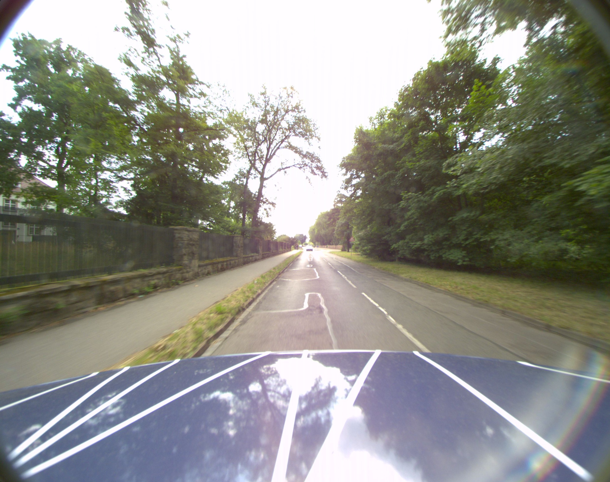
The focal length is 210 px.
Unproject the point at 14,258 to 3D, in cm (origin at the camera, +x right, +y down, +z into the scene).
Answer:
(-480, 24, 352)

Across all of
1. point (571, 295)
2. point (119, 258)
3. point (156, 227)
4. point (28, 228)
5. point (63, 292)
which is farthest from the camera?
point (156, 227)

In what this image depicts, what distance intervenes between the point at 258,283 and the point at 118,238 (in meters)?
4.57

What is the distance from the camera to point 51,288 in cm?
403

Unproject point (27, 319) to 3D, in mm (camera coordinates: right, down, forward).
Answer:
(-4486, 1217, 3450)

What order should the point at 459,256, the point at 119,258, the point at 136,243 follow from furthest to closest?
the point at 459,256, the point at 136,243, the point at 119,258

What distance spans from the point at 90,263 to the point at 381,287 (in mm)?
9273

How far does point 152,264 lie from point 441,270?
16330mm

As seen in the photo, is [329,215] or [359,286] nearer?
[359,286]

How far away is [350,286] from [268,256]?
15.9 m

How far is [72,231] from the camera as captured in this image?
4374 mm

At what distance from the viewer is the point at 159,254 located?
22.8 feet

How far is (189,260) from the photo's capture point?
8180 millimetres

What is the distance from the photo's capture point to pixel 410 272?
13328mm

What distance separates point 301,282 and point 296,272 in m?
3.89

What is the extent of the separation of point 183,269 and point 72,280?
11.1ft

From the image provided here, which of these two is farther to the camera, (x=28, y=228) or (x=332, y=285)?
(x=332, y=285)

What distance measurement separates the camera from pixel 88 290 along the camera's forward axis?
4437mm

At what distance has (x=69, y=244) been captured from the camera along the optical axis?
4297mm

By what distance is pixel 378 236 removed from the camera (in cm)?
2143

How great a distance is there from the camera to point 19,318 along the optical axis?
3387 millimetres

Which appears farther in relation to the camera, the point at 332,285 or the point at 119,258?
the point at 332,285

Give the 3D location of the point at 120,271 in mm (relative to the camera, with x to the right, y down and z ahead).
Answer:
(-4778, 724, 5500)
